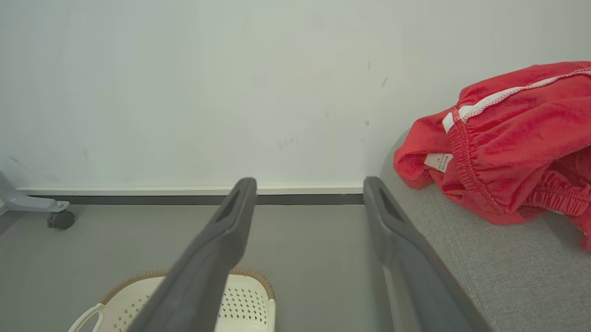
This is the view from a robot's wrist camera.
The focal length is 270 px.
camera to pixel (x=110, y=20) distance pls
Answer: From the lens, pixel (x=110, y=20) is about 56.1 cm away.
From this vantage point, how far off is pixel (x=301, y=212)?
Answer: The depth at pixel (x=301, y=212) is 74.5 cm.
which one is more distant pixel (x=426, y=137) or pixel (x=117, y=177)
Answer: Of pixel (x=426, y=137) and pixel (x=117, y=177), the more distant from the viewpoint is pixel (x=117, y=177).
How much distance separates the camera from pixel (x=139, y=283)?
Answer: The distance from the camera to pixel (x=139, y=283) is 48.7 cm.
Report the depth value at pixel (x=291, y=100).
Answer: From the viewpoint of this photo, pixel (x=291, y=100) is 59.4 cm away.
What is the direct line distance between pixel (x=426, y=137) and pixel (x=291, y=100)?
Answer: The vector from pixel (x=426, y=137) to pixel (x=291, y=100) has a length of 33.4 cm.
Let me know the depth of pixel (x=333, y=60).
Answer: Pixel (x=333, y=60) appears at a camera distance of 53.3 cm.
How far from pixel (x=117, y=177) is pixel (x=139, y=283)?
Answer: Straight-line distance, pixel (x=139, y=283) to pixel (x=117, y=177): 43.9 cm.
